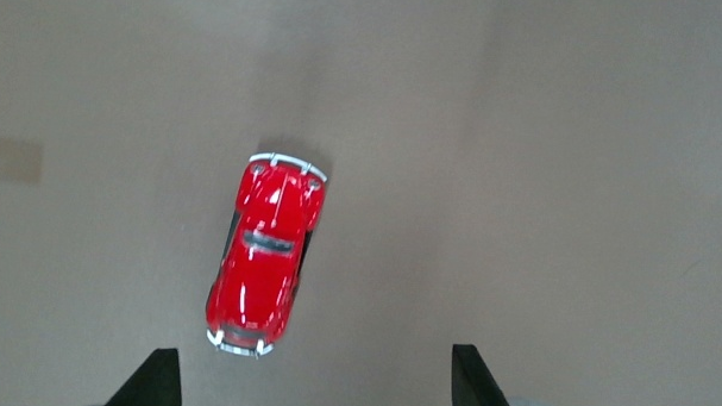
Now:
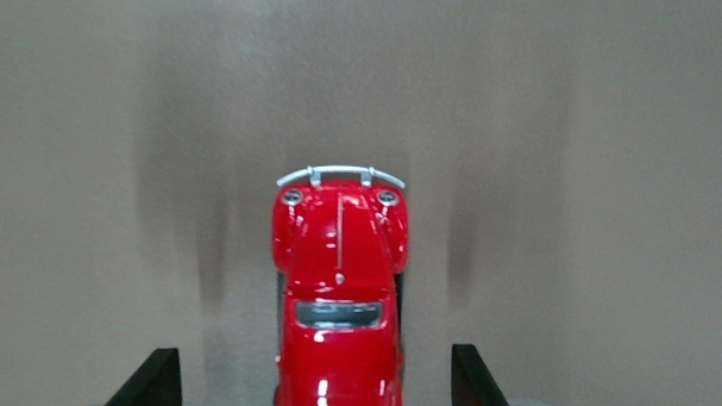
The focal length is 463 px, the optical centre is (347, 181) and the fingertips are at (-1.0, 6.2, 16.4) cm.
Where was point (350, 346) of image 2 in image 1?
[268, 263]
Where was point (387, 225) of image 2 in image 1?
[309, 201]
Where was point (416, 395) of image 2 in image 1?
[301, 307]
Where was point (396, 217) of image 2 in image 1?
[316, 197]
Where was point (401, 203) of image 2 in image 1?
[321, 189]
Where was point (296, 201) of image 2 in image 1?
[259, 172]
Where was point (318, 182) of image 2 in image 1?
[274, 164]
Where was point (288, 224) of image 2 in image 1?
[250, 185]
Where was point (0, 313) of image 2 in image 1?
[39, 191]
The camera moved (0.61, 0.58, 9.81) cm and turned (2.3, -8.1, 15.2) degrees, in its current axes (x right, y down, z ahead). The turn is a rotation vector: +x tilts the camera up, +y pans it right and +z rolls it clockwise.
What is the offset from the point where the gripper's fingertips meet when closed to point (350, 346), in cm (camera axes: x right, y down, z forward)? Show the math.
Match in image 1: (268, 263)
Lens distortion: small
With the camera's turn undone = (268, 263) rotated by (-2.3, 8.1, -15.2) degrees = (360, 290)
Shift in y = 290 - 346 = -56 px
Pixels from centre = 290 - 181 = 109 px
Depth = (focal length · move down - pixels from centre · move ahead) / shift = (463 · 0.58 - 109 · 9.81) / (-56) = (268.54 - 1069.29) / (-56) = -800.75 / (-56) = 14.3 cm
Right of the camera = (x - centre x) · depth / focal length = (350 - 347) · 14.3 / 463 = 0.1 cm
Down from the camera = (y - centre y) · depth / focal length = (346 - 181) · 14.3 / 463 = 5.1 cm
From the fingertips = (right, down, depth) - fingertips = (0.1, 5.1, 14.3) - (-1.0, 6.2, 16.4) = (1.1, -1.1, -2.1) cm
Would closing now pinch that exact spot? maybe
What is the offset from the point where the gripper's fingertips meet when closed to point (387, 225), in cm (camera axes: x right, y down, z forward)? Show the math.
Match in image 1: (309, 201)
Lens distortion: small
With the camera's turn undone = (309, 201) rotated by (-2.3, 8.1, -15.2) degrees = (383, 220)
Shift in y = 220 - 225 = -5 px, too small to triangulate
Depth by eye ≈ 14.5 cm
Right of the camera = (x - centre x) · depth / focal length = (387 - 347) · 14.5 / 463 = 1.3 cm
Down from the camera = (y - centre y) · depth / focal length = (225 - 181) · 14.5 / 463 = 1.4 cm
From the fingertips = (right, down, depth) - fingertips = (1.3, 1.4, 14.5) - (-1.0, 6.2, 16.4) = (2.3, -4.8, -1.9) cm
Would closing now pinch that exact spot? no
